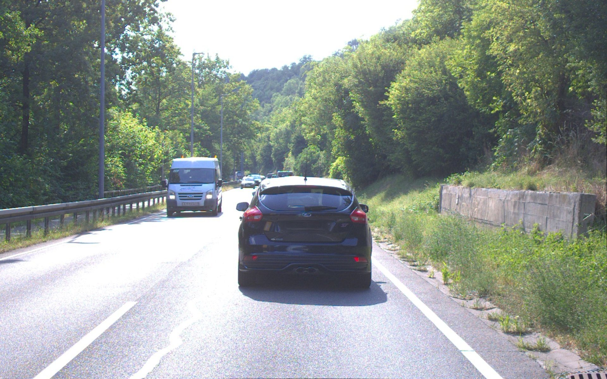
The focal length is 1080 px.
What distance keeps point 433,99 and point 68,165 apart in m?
15.1

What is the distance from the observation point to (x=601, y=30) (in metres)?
18.2

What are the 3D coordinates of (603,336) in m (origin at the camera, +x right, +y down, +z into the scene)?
(2.58, 1.28, 9.27)

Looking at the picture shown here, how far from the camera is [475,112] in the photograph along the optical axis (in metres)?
41.7

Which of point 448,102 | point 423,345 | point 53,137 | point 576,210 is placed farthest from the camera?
point 53,137

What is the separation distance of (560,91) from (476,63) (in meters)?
9.14

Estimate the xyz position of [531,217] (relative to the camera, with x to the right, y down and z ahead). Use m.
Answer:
(4.34, 0.59, 20.43)

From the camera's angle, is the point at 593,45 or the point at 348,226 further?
the point at 593,45

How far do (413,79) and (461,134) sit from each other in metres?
3.30

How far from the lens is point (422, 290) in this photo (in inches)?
562

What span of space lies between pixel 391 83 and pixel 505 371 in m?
43.9

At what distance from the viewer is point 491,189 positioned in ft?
83.1

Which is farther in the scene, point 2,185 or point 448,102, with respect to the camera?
point 448,102

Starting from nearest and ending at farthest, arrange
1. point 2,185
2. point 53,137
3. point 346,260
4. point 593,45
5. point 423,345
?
point 423,345 → point 346,260 → point 593,45 → point 2,185 → point 53,137

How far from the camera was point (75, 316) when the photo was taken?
11.4 m

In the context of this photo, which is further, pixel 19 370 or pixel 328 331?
pixel 328 331

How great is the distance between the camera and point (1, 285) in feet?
48.4

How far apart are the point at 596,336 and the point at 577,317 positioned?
1.13 metres

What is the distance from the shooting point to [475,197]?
27.7 m

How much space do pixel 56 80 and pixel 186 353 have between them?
34.6 meters

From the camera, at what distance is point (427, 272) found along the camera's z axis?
17.1 meters

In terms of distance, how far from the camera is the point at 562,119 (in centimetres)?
2684

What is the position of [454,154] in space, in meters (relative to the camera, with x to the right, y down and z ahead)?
(6.27, -1.26, 44.38)
